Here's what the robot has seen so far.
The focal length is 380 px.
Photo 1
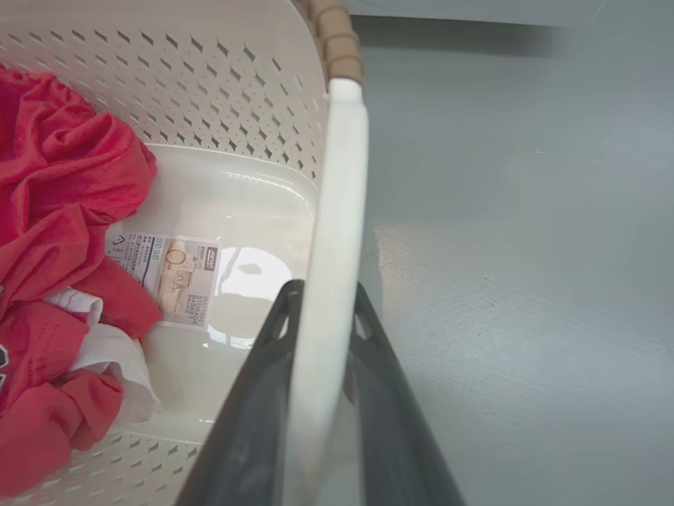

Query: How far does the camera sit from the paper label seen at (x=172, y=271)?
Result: around 250 mm
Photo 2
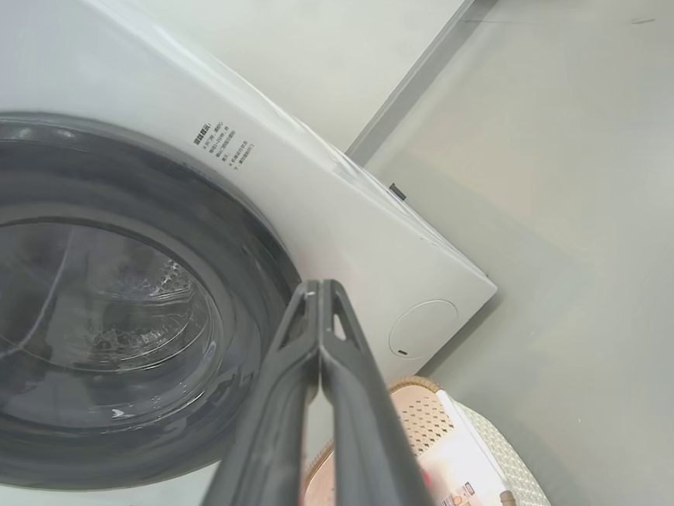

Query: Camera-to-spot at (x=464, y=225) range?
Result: around 733 mm
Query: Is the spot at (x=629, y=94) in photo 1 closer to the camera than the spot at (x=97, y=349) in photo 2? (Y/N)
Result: Y
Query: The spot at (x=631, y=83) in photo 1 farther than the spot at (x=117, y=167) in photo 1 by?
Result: around 40 mm
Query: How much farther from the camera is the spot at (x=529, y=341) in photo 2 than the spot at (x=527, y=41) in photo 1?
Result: 261 mm
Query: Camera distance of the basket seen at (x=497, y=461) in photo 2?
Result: around 345 mm
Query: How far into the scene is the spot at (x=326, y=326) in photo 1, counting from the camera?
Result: around 77 mm
